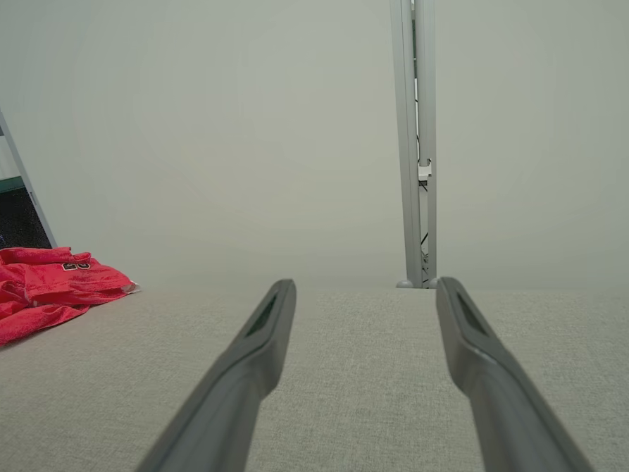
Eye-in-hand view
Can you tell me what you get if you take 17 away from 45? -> It's 28
How far does the garment at (30,289) lie from the point of view of this shot, in centimeters? -> About 51.8 centimeters from the camera.
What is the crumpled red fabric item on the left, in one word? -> Clothing
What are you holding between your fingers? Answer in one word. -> Nothing
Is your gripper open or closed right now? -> My gripper is open, with a wide gap between its two fingers.
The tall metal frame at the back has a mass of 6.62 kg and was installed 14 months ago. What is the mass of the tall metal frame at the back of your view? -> The tall metal frame has a mass of 6.62 kg.
